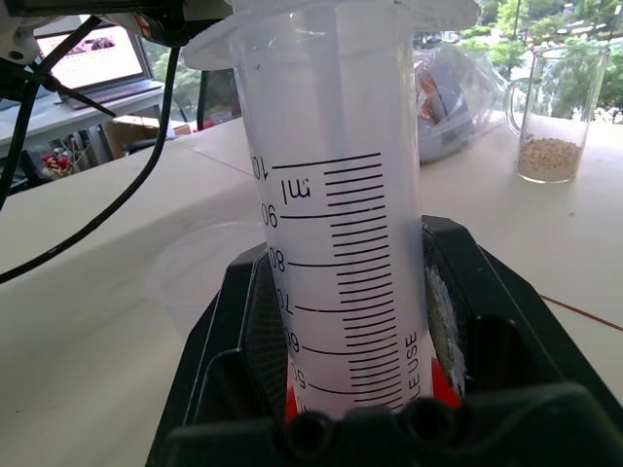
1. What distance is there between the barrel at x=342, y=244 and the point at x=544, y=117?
roughly 420 millimeters
